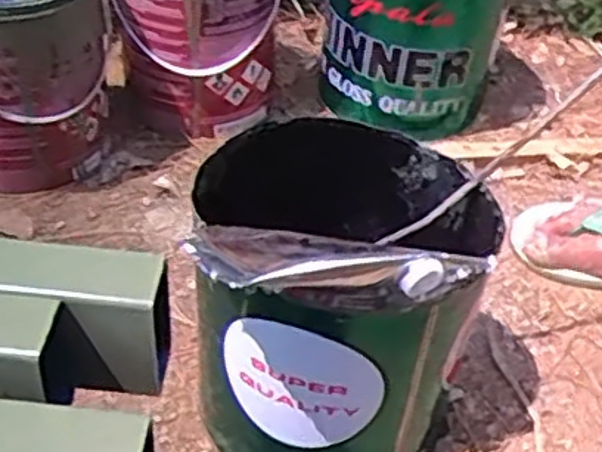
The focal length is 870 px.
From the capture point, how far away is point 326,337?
0.51 m

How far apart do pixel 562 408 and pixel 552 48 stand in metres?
0.53

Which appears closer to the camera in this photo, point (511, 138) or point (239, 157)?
point (239, 157)

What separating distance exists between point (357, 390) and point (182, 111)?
1.444 feet

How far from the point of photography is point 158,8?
2.644ft

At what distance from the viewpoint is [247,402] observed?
579 millimetres

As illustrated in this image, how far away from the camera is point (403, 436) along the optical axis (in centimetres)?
60.5

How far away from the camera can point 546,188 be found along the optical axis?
0.89 m

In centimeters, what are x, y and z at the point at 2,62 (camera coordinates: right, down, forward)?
(-25.2, -13.8, 72.8)

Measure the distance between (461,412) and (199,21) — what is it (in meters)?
0.42

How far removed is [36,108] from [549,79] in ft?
1.99

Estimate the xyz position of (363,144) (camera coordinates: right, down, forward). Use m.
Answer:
(0.045, -0.059, 0.627)

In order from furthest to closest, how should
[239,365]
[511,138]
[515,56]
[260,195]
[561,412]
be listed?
[515,56] → [511,138] → [561,412] → [260,195] → [239,365]

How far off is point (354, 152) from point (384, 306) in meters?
0.16

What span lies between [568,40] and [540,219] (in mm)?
351

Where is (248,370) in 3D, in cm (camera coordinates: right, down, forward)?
(-3.3, 9.1, 55.9)

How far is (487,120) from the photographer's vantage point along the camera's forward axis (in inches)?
38.55

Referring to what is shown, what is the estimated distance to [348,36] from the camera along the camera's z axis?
87.3 cm

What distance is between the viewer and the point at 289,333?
1.699 feet

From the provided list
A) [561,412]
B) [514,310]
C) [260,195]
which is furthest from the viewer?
[514,310]

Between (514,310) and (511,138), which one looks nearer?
(514,310)

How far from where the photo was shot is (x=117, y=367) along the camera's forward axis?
0.36 metres

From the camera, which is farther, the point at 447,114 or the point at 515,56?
the point at 515,56
